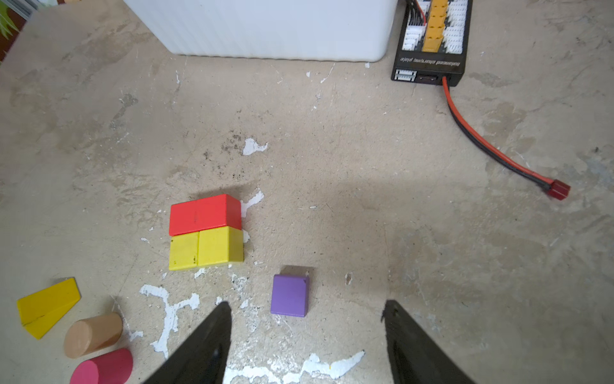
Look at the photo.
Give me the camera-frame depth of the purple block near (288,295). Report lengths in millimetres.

185 mm

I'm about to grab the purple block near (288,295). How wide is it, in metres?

0.032 m

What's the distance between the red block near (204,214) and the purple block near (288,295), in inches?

4.2 in

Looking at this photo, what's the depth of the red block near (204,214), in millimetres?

206 mm

